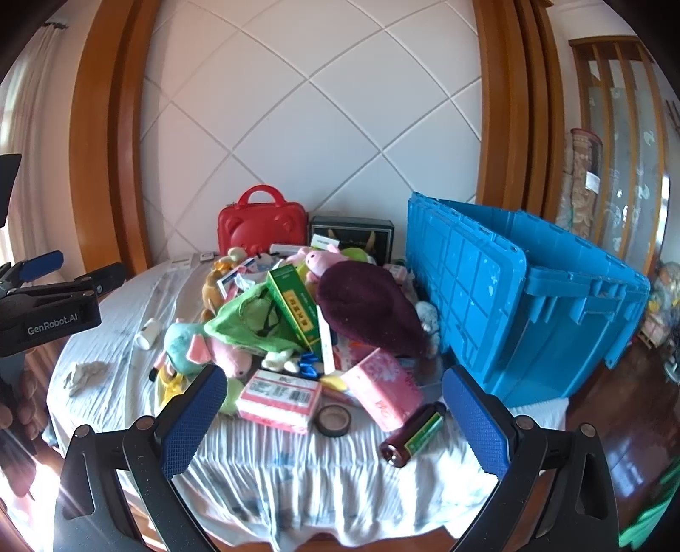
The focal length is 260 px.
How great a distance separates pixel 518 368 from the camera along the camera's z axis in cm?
30.6

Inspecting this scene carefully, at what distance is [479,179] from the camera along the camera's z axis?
36.08 inches

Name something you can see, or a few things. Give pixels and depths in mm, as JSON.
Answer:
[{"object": "big blue bin", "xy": [523, 306], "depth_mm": 247}, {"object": "brown bottle", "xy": [415, 433], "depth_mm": 314}, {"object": "green box", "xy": [293, 306], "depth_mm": 463}, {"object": "tabletop", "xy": [298, 488], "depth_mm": 316}, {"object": "dark purple hat", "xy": [366, 308], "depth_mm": 442}]

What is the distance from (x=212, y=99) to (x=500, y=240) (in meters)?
1.097

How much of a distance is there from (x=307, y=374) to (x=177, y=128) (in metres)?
1.078

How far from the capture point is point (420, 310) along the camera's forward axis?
45.2cm

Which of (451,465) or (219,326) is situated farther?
(219,326)

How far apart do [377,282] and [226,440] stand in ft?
1.249

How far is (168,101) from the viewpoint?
0.722 meters

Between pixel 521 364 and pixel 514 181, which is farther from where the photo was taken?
pixel 514 181

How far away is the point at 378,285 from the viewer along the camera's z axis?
47.7 cm

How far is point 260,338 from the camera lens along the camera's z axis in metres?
0.442

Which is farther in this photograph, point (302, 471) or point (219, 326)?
point (219, 326)

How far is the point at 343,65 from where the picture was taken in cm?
74.5

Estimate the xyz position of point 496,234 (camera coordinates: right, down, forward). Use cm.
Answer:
(20.6, -7.0, 28.4)

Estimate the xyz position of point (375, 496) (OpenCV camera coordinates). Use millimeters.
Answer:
(67, 342, 329)

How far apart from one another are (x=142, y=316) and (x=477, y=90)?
154.1 centimetres

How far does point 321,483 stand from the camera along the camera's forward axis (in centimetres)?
31.6
